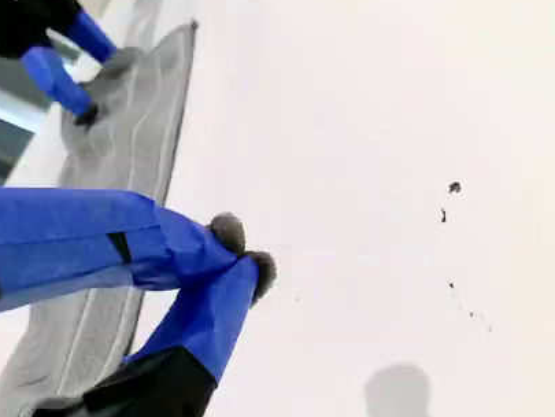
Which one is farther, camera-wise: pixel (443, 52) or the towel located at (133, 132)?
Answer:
towel located at (133, 132)
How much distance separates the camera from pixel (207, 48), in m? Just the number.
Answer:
0.399
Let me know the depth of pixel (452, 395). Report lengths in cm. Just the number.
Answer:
15.1
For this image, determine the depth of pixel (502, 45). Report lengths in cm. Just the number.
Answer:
18.6
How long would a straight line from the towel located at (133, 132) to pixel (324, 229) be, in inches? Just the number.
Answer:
10.2
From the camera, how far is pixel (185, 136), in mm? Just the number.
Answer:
363
